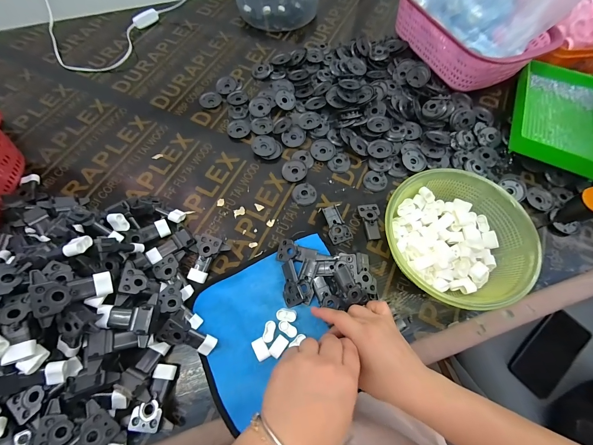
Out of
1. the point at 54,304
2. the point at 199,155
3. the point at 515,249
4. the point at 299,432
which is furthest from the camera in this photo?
the point at 199,155

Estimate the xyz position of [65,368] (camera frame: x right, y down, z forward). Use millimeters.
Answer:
(-257, 163, 297)

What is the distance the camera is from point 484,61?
1.483ft

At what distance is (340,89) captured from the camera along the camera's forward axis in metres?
0.511

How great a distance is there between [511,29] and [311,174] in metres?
0.422

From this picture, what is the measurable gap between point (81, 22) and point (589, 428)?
1308mm

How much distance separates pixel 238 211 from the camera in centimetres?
43.0

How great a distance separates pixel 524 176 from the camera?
1.506ft

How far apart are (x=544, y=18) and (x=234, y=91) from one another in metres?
0.550

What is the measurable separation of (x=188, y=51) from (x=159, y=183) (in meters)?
0.346

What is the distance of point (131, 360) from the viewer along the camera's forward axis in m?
0.317

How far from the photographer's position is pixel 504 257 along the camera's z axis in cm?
37.5

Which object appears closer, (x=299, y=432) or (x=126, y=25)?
(x=299, y=432)

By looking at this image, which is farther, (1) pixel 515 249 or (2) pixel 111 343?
(1) pixel 515 249

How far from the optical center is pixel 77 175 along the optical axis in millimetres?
452

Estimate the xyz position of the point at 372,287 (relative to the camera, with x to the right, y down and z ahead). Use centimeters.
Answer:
(10.6, 9.0, 36.8)

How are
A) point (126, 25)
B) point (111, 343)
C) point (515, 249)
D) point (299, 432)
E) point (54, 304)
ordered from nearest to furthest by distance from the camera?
point (299, 432) → point (54, 304) → point (111, 343) → point (515, 249) → point (126, 25)

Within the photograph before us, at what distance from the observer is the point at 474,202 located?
40.2cm

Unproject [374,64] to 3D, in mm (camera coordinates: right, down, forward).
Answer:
(165, -332, 560)

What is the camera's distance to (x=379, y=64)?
0.563 meters

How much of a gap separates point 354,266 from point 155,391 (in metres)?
0.285

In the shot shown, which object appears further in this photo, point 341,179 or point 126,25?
point 126,25

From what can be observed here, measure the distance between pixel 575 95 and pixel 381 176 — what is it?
0.440 m
